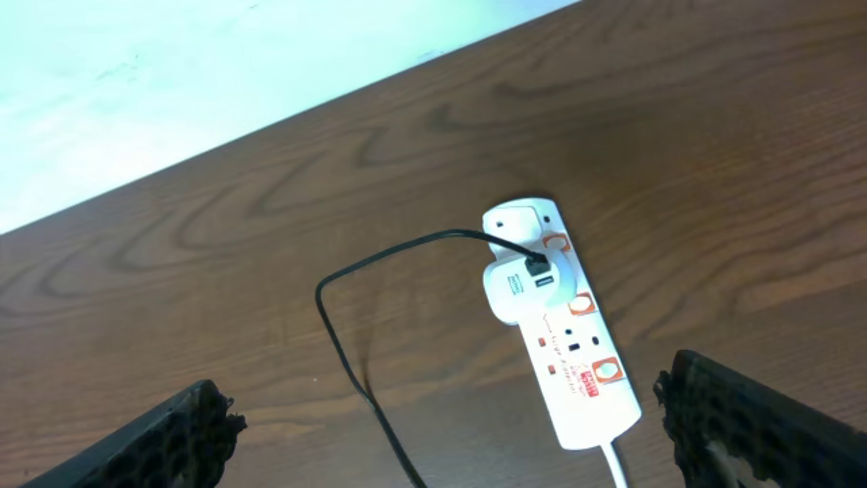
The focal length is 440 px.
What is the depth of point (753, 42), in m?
0.41
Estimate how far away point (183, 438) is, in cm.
8.0
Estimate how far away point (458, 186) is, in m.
0.44
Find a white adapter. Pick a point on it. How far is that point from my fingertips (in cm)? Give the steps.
Where the fingertips would meet: at (428, 403), depth ≈ 9.5 cm
White adapter: at (543, 300), depth ≈ 32.9 cm
Ahead = object depth - fingertip depth = 32.9 - 9.5 = 23.4 cm
Right of the fingertips ≈ 8.6 cm
Down from the fingertips ≈ 0.9 cm
Straight-line distance = √(ahead² + right² + down²) = √(23.4² + 8.6² + 0.9²) = 24.9 cm
